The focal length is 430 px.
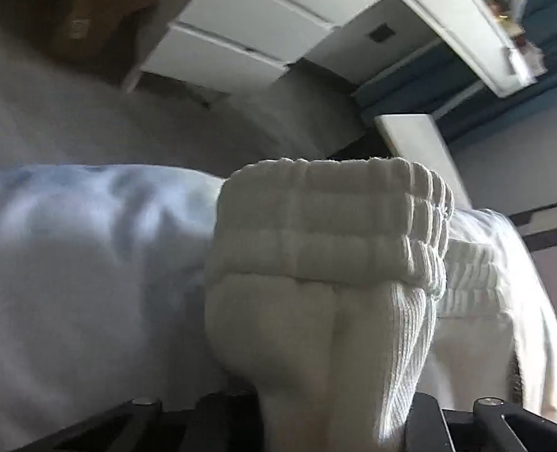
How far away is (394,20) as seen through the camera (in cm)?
161.8

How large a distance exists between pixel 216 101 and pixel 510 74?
111.5 cm

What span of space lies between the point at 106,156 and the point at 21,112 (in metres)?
0.239

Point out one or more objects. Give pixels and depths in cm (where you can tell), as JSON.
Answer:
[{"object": "bed", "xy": [1, 284]}, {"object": "white ribbed garment", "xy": [329, 312], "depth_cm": 9.6}]

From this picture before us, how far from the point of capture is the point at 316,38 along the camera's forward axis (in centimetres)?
100.9

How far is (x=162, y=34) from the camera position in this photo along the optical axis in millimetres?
892

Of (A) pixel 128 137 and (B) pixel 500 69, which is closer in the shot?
(A) pixel 128 137

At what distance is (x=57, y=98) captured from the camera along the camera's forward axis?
0.888 metres

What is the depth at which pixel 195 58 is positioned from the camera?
0.971 metres

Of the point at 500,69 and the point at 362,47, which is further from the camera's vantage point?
the point at 362,47

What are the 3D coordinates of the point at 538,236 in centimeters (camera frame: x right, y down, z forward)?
(60.6, 1.2, 85.6)

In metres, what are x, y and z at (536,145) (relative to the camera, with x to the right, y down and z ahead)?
(1.138, -0.392, 1.619)

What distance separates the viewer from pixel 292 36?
97.9 cm

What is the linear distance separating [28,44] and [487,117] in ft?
5.877

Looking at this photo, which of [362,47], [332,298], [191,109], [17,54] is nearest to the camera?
[332,298]

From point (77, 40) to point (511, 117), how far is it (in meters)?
1.707

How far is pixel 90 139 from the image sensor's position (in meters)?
0.913

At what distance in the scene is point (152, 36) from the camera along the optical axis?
3.071ft
